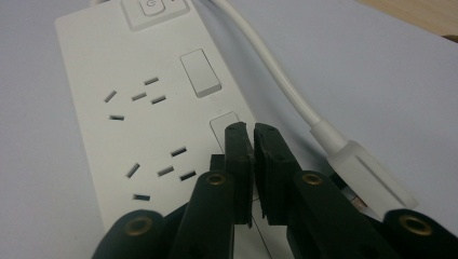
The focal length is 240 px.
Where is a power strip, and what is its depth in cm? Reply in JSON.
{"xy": [158, 98], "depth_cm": 12.5}
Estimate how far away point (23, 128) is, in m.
0.149
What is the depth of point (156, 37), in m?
0.140
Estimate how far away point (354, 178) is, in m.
0.100
